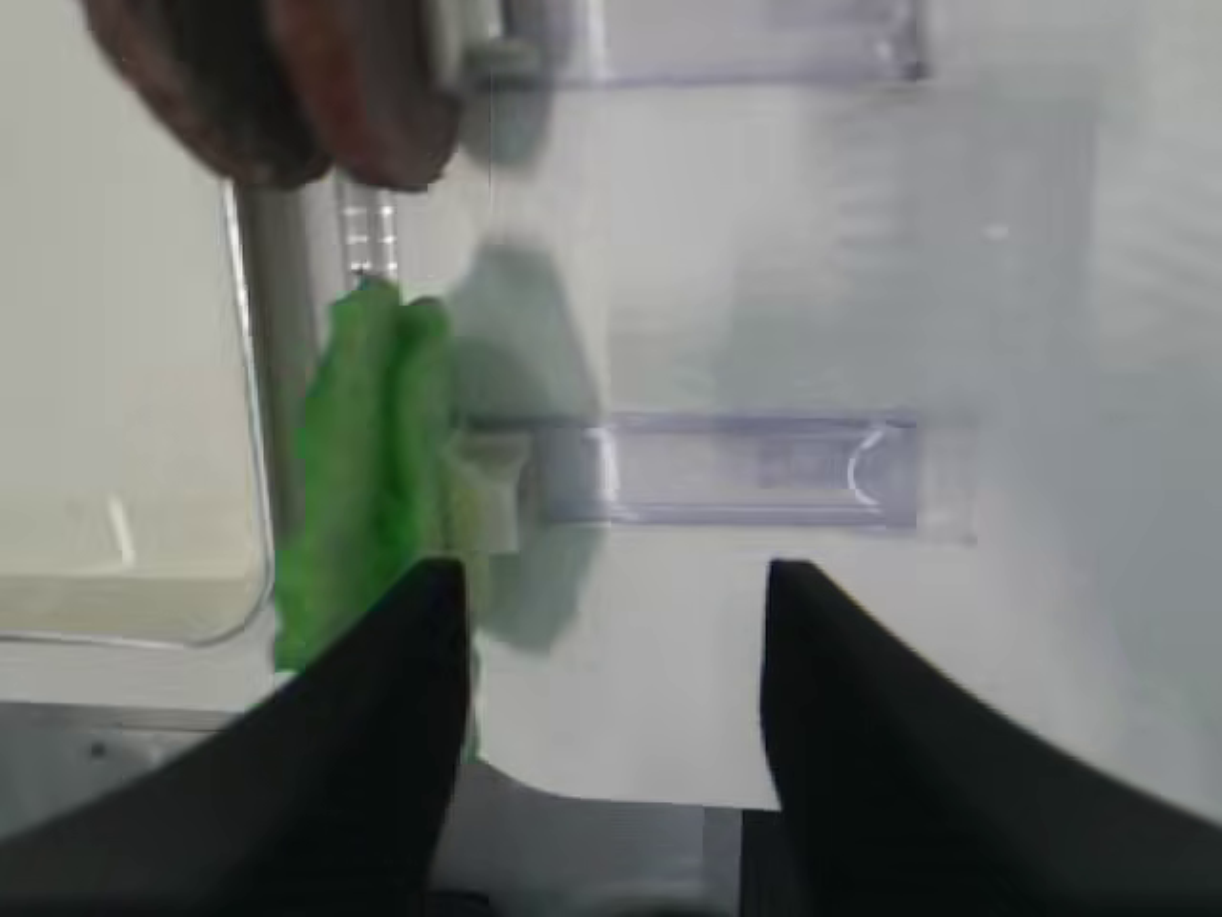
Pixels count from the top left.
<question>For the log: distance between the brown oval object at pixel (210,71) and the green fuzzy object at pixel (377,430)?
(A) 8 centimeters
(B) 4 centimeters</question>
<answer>(A) 8 centimeters</answer>
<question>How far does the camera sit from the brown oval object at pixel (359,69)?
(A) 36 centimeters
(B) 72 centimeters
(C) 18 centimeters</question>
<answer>(C) 18 centimeters</answer>
